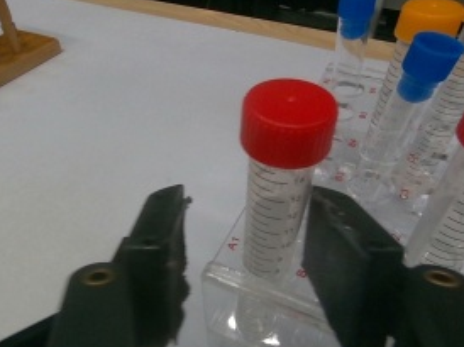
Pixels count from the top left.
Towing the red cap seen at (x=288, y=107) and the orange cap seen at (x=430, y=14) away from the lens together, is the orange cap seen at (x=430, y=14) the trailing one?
no
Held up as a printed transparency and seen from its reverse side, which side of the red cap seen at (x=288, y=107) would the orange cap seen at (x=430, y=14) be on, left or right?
left
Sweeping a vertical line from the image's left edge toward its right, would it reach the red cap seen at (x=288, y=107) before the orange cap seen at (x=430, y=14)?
yes
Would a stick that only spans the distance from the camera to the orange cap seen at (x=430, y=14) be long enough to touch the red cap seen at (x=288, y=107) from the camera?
yes
